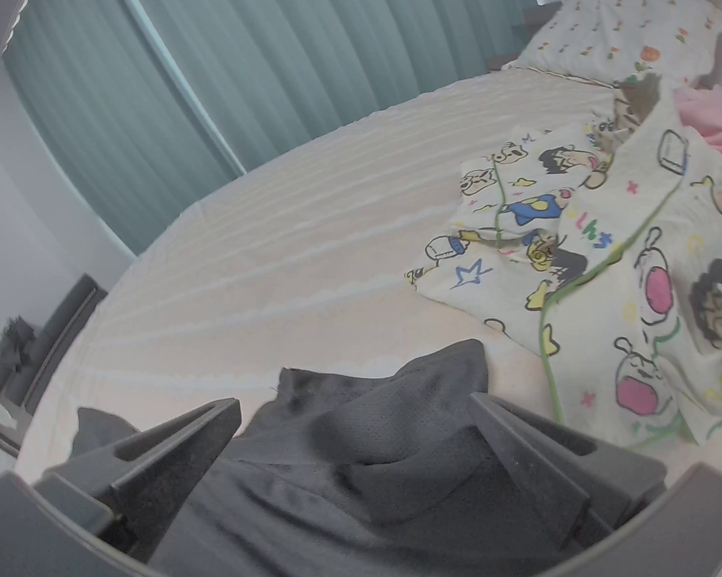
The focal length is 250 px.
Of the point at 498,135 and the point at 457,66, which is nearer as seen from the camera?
the point at 498,135

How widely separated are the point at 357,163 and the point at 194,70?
128.1cm

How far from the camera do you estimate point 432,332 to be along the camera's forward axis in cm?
15.8

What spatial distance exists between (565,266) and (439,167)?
0.25 m

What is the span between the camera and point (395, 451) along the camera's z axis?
0.10 m

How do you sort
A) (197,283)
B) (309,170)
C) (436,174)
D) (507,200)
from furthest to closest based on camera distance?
(309,170) → (197,283) → (436,174) → (507,200)

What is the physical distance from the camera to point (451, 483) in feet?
0.29

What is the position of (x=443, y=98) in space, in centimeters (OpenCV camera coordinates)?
(25.1, -55.5, 60.1)

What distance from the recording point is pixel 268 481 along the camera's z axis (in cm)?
11.9

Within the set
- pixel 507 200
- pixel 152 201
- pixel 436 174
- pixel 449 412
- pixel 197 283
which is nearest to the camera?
pixel 449 412

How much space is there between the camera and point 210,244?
18.99 inches

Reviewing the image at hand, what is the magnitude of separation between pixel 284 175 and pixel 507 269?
0.64m

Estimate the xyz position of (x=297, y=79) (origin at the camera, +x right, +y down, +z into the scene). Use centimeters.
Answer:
(-29.3, -100.1, 94.3)

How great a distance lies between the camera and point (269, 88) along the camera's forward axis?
3.170 feet

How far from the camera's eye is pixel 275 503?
0.346 ft

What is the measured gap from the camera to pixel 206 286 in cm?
34.5

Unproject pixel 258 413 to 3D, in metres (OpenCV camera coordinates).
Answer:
(-0.069, 0.087, 0.154)

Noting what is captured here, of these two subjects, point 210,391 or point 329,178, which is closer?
point 210,391

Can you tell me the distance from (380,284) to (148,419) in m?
0.28

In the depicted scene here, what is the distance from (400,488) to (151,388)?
30.1 centimetres

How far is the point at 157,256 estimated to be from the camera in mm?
682

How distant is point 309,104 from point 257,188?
741 mm

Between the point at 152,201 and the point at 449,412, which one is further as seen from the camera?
the point at 152,201
